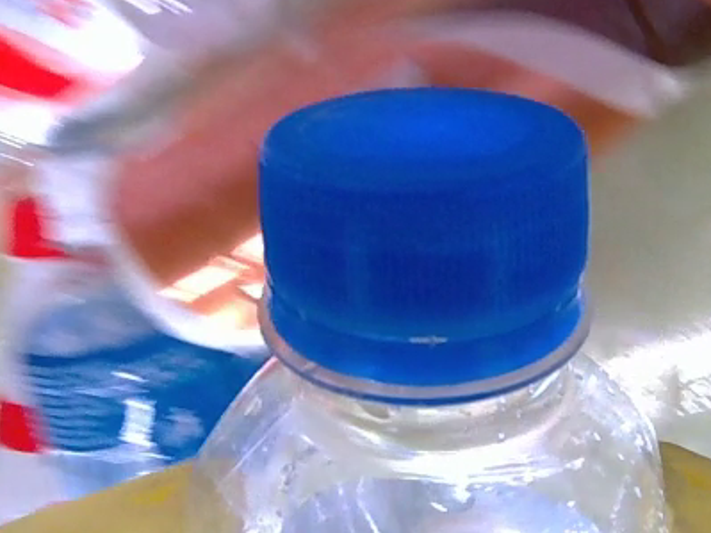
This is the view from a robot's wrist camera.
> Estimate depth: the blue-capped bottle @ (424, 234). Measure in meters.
~0.070 meters
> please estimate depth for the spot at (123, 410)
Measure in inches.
~6.8 inches
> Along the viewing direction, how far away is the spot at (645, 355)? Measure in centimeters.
~16.9 centimeters
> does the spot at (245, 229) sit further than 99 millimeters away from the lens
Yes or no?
yes
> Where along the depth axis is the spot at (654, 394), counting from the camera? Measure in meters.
~0.171 meters
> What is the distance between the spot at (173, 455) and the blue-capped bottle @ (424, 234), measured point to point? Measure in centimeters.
~12.5 centimeters
